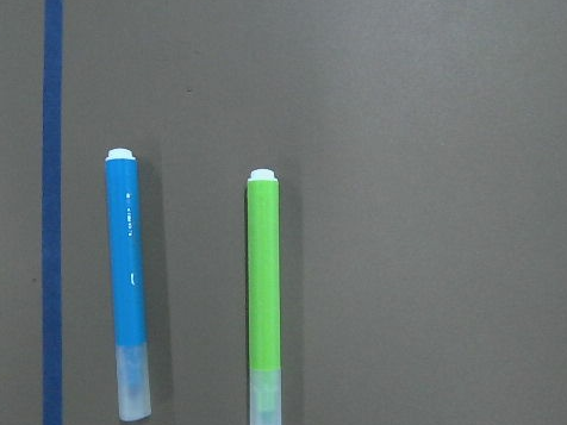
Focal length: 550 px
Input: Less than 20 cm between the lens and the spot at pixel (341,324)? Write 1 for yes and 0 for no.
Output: 0
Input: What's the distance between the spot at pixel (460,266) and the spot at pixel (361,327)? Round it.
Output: About 6 cm apart.
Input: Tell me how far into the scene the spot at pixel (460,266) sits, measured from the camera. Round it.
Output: It's 28 cm away.
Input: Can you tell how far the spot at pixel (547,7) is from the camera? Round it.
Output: The spot at pixel (547,7) sits about 29 cm away.
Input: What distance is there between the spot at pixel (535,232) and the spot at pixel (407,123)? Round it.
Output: The distance is about 8 cm.
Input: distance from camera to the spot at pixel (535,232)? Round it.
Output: 28 cm or so.
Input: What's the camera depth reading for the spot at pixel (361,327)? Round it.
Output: Approximately 28 cm.
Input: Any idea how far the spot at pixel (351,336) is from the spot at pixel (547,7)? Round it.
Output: Just about 20 cm.
